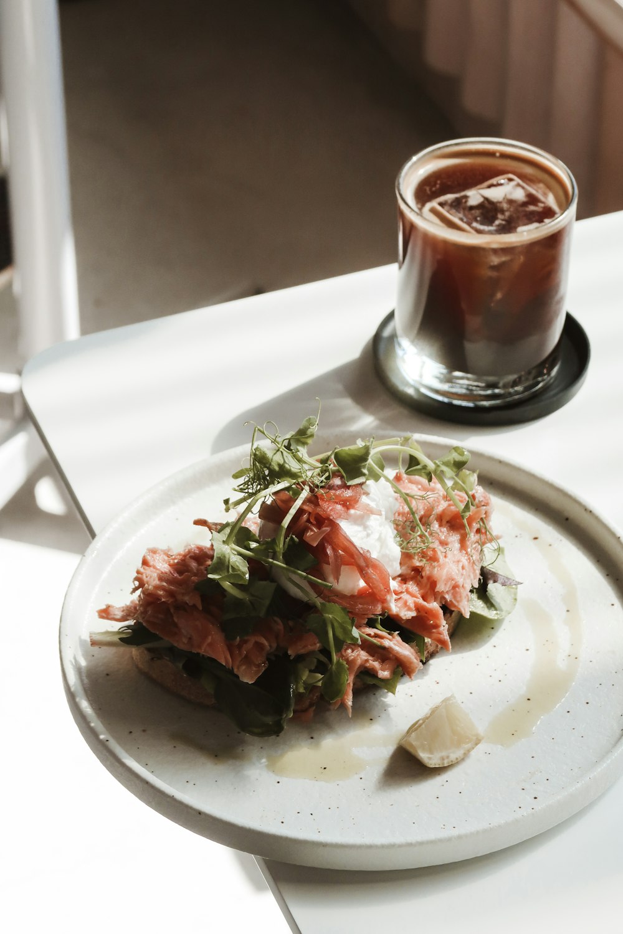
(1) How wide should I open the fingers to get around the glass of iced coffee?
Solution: 74 mm
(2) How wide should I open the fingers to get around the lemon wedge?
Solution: 26 mm
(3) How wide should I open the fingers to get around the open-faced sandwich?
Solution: 103 mm
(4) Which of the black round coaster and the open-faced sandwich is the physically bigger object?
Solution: the open-faced sandwich
